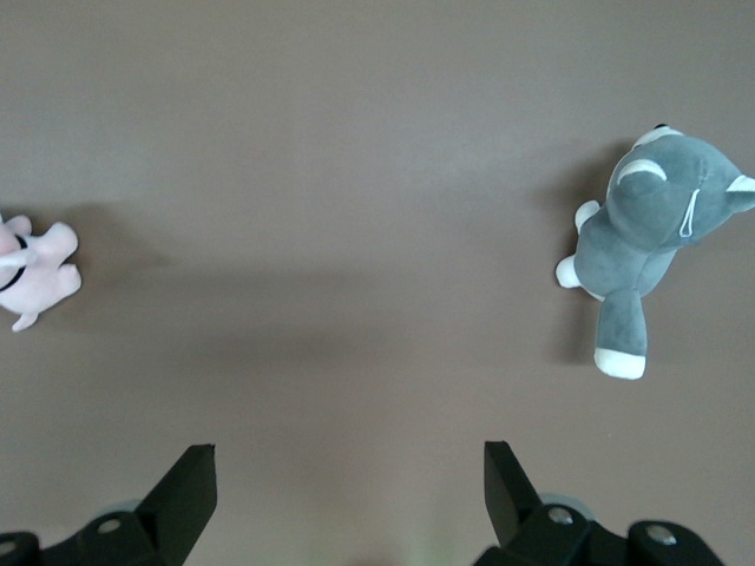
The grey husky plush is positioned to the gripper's right.
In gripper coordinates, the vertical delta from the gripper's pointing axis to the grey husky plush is 120 millimetres up.
